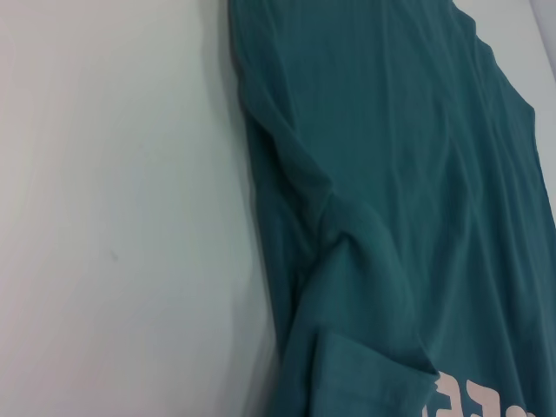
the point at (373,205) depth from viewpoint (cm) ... 31
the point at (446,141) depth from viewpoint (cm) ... 43
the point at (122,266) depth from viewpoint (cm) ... 18
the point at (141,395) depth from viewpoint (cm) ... 17
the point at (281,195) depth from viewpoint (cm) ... 24
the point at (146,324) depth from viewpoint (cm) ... 18
